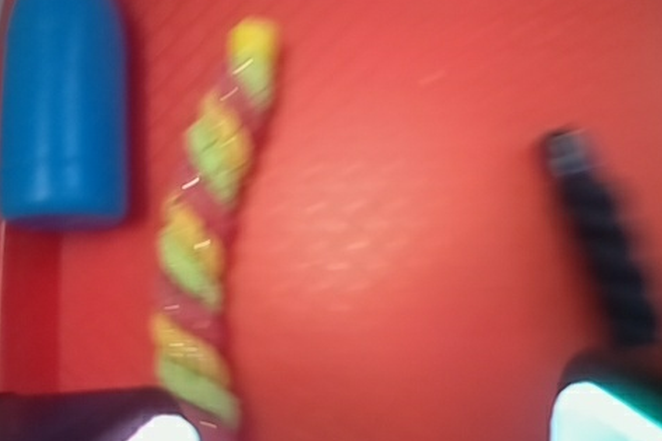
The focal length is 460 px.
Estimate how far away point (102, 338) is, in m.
0.134
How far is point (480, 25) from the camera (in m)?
0.138
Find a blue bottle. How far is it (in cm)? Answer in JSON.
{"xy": [62, 128], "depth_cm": 11.9}
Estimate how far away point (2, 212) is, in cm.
11.8
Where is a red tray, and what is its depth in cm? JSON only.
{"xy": [410, 305], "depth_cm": 13.0}
